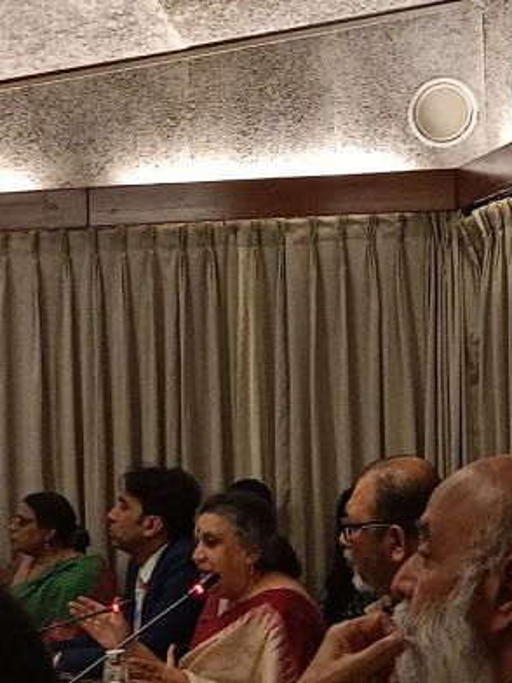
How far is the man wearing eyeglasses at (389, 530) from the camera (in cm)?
390.4
